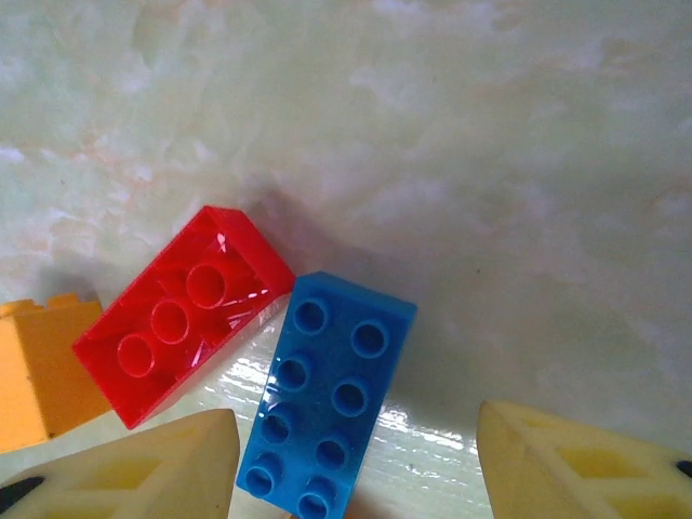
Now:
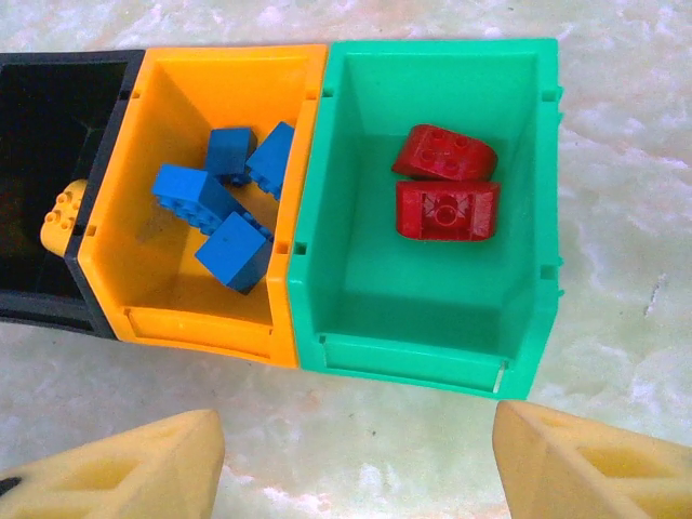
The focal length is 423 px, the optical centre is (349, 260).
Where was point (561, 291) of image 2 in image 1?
out of view
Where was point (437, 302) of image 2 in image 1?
out of view
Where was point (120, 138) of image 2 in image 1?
out of view
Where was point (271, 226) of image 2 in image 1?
out of view
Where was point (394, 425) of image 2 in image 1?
out of view
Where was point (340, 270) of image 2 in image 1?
out of view
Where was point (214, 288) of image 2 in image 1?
out of view
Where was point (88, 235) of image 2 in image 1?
out of view
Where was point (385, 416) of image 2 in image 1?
out of view
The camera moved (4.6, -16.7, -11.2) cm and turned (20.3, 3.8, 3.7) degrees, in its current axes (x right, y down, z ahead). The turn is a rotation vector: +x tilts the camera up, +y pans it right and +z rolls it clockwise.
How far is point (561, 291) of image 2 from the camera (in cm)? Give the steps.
In image 1: out of view, so can't triangulate
Depth ≈ 18.1 cm
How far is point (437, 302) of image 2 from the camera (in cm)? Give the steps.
In image 1: out of view, so can't triangulate
Depth ≈ 26.1 cm
